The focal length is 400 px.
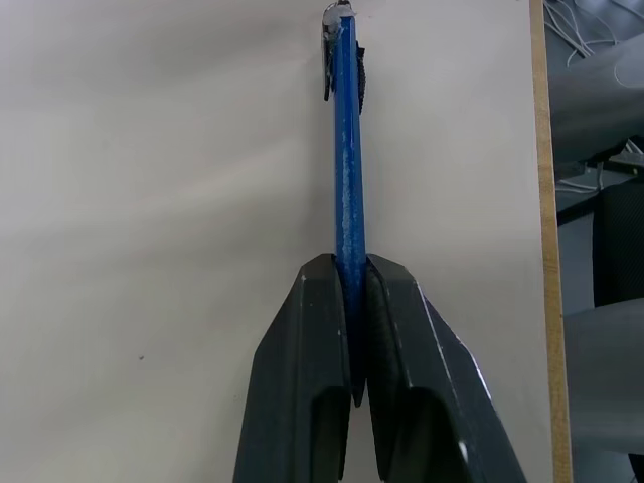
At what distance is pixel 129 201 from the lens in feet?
0.367

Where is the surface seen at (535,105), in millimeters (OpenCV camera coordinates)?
(69, -45, 126)

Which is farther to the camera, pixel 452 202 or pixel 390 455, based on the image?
pixel 452 202

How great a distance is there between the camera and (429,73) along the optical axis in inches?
5.11

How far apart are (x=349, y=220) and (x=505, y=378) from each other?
0.052 m

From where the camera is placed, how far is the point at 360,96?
0.378 feet

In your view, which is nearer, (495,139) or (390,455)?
(390,455)

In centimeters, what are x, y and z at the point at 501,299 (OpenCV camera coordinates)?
(4.5, 1.4, 9.9)

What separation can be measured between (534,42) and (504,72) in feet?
0.068

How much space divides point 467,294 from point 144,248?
0.085m

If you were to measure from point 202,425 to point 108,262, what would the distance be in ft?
0.163

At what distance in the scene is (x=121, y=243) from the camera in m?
0.107

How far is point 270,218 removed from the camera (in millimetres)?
107

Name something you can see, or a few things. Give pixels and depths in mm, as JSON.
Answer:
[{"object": "blue shaft", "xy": [349, 171], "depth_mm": 101}]

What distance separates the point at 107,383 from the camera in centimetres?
9.2

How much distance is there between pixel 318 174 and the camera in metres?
0.113

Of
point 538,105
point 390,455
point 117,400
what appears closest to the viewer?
point 390,455

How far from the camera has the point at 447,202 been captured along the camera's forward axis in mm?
110
